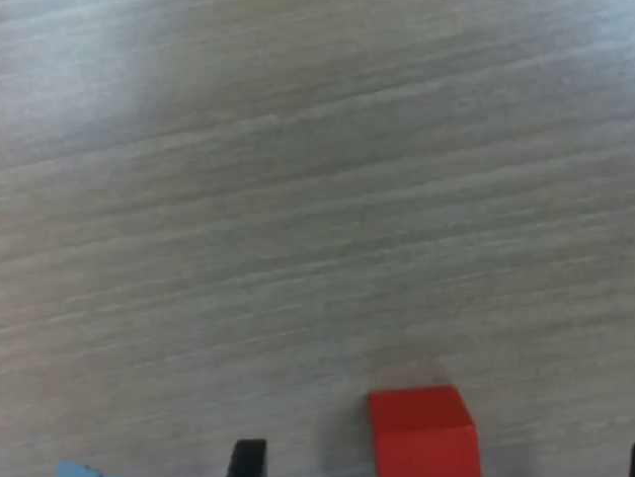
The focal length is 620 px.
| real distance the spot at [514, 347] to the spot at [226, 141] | 10 centimetres. |
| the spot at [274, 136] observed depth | 17 centimetres. |
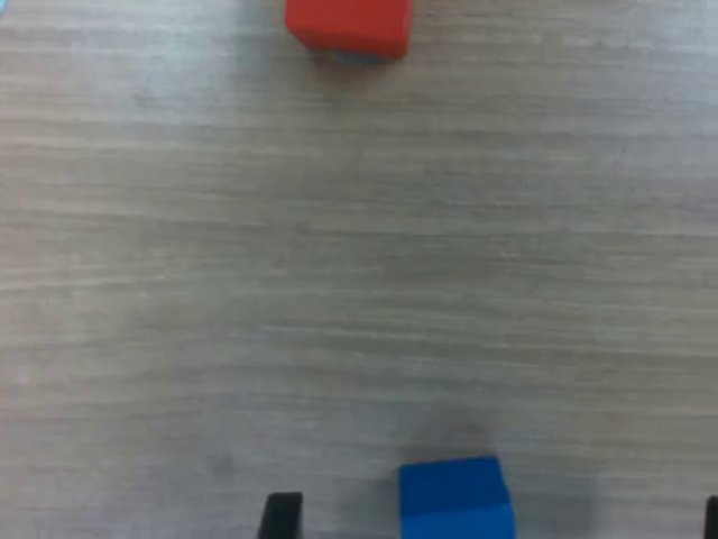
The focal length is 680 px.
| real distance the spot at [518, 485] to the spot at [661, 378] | 5 centimetres. |
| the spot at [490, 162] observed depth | 17 centimetres. |
